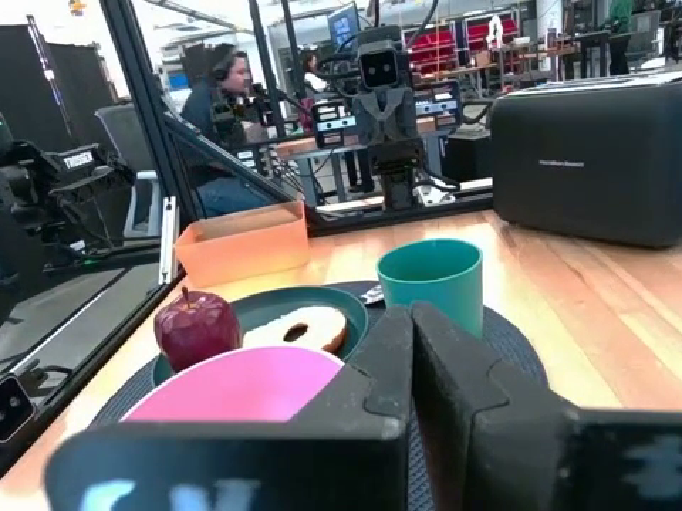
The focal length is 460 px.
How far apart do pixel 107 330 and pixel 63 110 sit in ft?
11.378

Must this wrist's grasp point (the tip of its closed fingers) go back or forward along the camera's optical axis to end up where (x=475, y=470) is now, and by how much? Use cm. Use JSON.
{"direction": "back", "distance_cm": 5.0}

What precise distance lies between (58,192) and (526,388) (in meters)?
0.850

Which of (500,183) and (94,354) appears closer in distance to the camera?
(94,354)

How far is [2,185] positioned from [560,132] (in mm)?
774

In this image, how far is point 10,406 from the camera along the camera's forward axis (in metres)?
0.394

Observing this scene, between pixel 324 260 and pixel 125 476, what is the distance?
2.068 ft

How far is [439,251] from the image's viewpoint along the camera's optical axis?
0.385 meters

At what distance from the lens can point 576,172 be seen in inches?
20.44

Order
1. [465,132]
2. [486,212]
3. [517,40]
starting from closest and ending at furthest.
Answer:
[486,212]
[465,132]
[517,40]

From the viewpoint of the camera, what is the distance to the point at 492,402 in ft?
0.205

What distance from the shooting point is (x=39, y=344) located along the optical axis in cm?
272.1

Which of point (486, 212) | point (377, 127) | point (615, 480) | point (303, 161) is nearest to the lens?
point (615, 480)

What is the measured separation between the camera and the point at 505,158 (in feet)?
1.944

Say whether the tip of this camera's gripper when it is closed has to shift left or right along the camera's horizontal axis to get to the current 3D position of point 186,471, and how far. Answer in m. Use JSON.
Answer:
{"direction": "left", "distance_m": 0.026}

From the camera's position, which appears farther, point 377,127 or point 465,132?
point 465,132

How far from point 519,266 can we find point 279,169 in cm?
179.5

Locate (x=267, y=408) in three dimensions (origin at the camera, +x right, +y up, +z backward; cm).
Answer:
(-5.0, -10.6, -32.3)

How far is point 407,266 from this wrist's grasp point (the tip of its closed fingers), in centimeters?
28.3

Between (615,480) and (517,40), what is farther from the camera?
(517,40)

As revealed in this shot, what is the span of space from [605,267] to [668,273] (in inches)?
2.23

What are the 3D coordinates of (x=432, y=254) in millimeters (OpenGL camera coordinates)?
(78, 1, -388)

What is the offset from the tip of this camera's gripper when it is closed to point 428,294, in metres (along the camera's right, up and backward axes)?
(0.047, -0.009, -0.210)

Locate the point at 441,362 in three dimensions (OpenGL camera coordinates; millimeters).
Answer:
(17, -18, -75)

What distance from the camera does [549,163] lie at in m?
0.543

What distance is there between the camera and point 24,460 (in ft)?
1.246

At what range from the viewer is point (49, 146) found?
10.755ft
